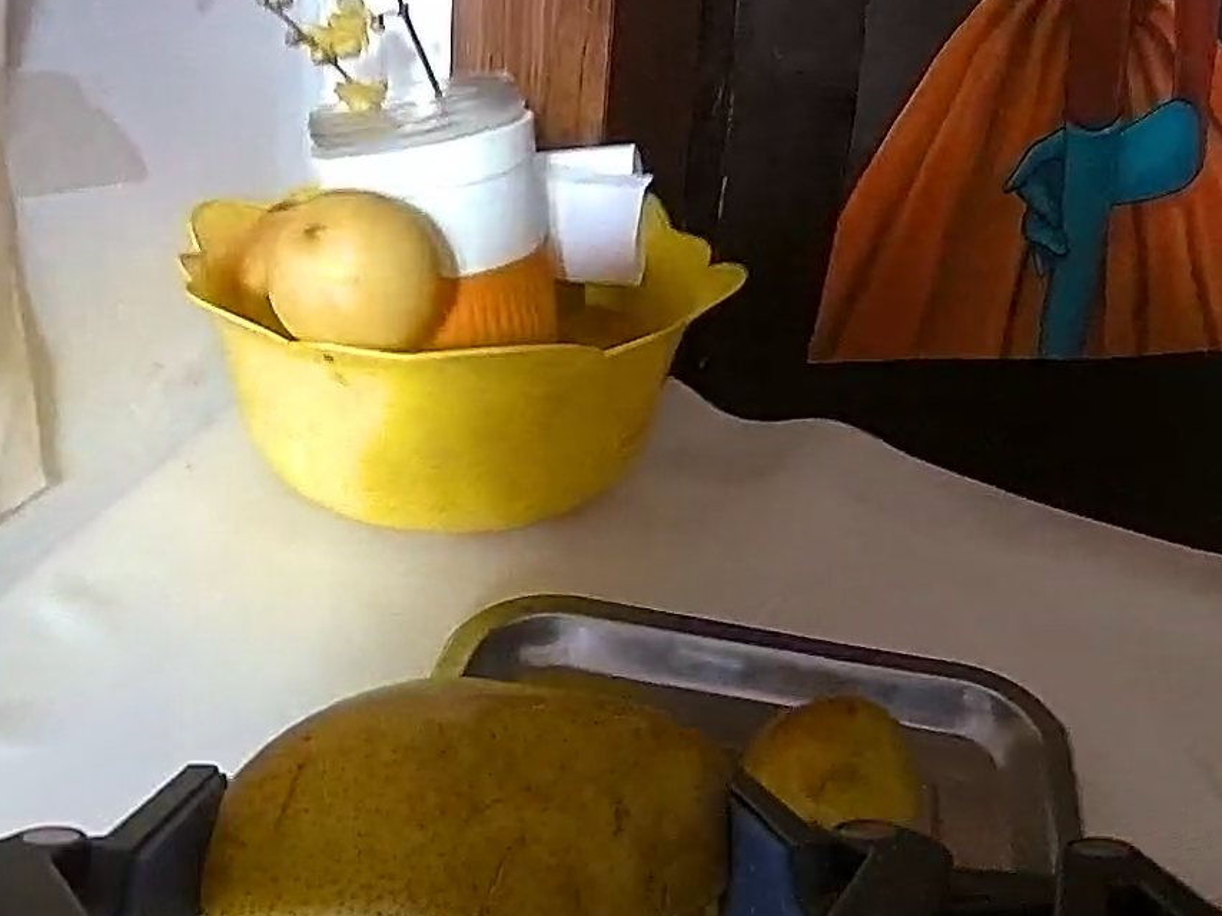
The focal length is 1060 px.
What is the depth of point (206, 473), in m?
0.443
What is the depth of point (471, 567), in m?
0.395
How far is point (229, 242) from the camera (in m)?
0.428
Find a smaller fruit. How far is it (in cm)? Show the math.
Pixel: (357, 268)
Opposite edges: (266, 259), (447, 279)
Size in the image = √((447 - 266)² + (279 - 259)²) = 182 px
Physical size ≈ 5.7 cm
Distance from the camera = focal length · physical size / size in the image = 1060 · 5.7 / 182 = 33.2 cm
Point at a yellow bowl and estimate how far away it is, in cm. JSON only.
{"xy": [444, 435], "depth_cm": 35.5}
